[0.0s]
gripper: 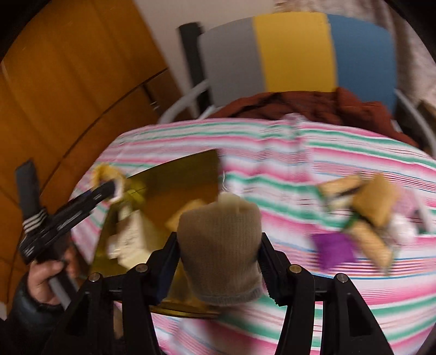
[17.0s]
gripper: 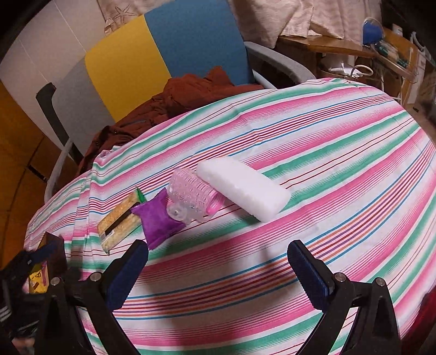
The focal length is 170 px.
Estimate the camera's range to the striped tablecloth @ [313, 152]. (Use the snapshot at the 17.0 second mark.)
approximately 199 millimeters
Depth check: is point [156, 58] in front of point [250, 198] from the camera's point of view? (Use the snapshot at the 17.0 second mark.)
no
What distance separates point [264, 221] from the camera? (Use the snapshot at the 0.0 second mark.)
approximately 243 millimeters
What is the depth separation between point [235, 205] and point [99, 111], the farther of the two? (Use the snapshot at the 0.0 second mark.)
approximately 664 millimeters
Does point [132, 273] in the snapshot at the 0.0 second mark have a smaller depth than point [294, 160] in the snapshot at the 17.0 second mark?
yes
